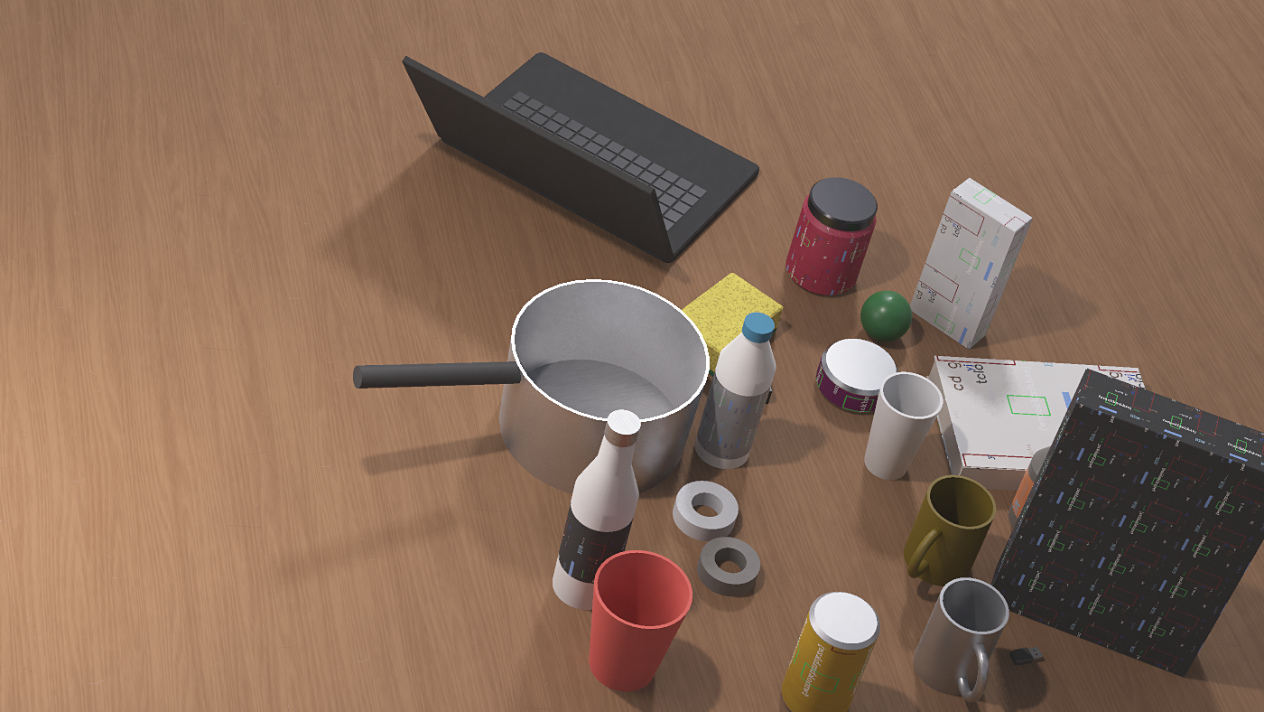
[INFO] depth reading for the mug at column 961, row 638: 205 centimeters.
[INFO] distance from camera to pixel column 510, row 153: 244 centimeters.
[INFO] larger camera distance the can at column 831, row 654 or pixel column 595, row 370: Pixel column 595, row 370.
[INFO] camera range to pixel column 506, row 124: 235 centimeters.
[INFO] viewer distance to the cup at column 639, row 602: 205 centimeters.
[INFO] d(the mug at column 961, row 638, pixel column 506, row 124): 74 centimeters.
